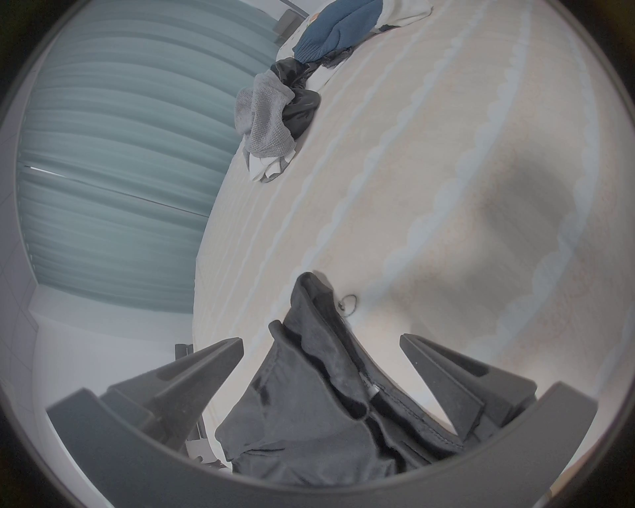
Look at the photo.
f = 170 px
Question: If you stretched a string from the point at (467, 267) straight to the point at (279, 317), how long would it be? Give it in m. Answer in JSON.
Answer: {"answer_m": 0.193}

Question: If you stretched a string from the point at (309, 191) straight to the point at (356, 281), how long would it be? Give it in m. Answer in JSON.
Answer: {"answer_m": 0.129}

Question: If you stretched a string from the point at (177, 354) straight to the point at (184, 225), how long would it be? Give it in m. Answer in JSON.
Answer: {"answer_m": 1.651}

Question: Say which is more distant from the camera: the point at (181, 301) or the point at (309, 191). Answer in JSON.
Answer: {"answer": "point at (181, 301)"}

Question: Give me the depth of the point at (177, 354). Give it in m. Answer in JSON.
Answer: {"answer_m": 1.600}

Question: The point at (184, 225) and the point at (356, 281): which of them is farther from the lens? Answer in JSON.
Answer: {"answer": "point at (184, 225)"}

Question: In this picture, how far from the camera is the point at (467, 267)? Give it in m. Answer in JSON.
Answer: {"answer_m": 0.079}

